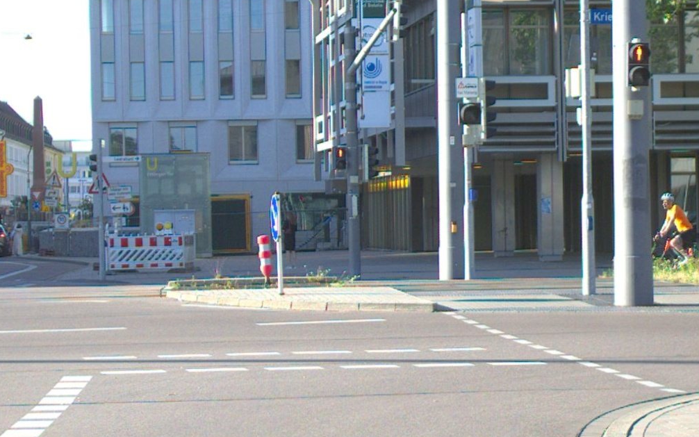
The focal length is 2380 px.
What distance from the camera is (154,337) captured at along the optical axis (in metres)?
25.0

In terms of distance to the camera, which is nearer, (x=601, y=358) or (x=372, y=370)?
(x=372, y=370)

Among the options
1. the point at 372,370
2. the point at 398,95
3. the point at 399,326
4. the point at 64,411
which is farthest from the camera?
the point at 398,95

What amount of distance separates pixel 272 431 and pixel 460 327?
10.8 meters

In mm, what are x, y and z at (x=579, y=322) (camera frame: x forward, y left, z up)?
(26479, -2557, -1146)

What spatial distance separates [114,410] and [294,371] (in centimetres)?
359

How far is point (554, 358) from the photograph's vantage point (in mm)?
22038

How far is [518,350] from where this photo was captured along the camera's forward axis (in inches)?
912

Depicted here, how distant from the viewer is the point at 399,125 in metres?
67.0

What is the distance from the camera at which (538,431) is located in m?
15.3

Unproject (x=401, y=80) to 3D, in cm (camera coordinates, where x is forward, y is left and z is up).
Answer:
(6691, -146, 385)

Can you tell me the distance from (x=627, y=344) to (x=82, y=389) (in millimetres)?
6774

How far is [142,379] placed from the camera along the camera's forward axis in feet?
64.8

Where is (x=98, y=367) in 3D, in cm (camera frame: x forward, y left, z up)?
(2119, 224, -132)

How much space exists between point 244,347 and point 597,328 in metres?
4.27

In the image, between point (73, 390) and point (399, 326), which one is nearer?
point (73, 390)

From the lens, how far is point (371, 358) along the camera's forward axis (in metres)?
22.1

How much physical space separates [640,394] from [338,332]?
7637 mm

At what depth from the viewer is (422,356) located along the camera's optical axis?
2249 centimetres

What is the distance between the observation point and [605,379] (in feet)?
64.4

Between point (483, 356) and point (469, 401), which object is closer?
point (469, 401)

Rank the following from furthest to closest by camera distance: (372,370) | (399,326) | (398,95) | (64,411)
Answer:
(398,95) > (399,326) > (372,370) > (64,411)

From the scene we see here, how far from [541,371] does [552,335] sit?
463 centimetres
